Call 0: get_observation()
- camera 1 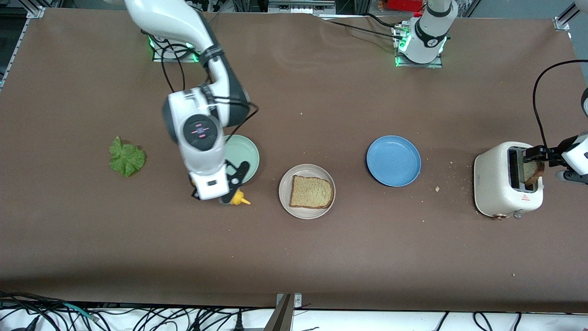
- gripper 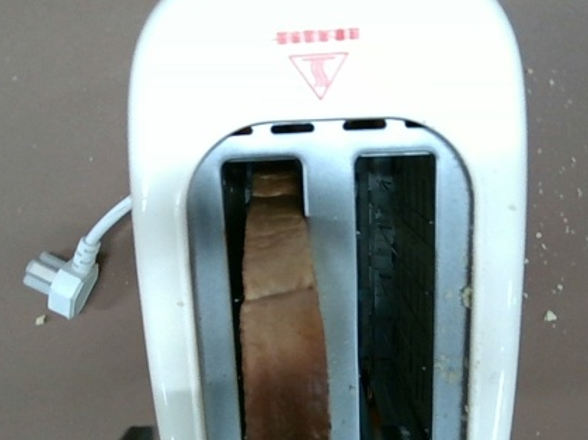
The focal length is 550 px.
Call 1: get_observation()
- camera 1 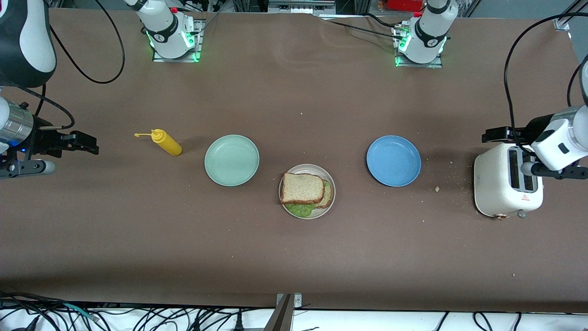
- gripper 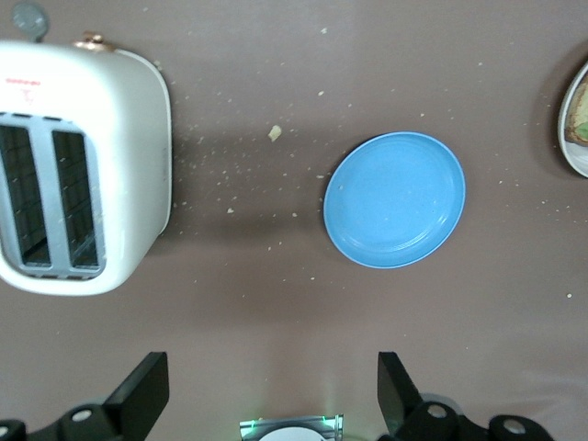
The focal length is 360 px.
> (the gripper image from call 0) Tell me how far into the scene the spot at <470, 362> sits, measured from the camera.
17.6 cm
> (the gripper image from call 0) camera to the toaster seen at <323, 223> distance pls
17.3 cm
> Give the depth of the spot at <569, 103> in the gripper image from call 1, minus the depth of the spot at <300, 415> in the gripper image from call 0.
34.2 cm
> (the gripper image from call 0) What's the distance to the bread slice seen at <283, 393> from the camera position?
11.5 cm
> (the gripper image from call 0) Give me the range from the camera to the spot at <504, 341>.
17.7 cm
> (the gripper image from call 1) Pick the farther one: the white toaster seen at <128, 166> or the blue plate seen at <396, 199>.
the blue plate
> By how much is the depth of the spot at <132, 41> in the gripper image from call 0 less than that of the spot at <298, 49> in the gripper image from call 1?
10.6 cm
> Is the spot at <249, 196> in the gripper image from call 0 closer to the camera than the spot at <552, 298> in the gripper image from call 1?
yep
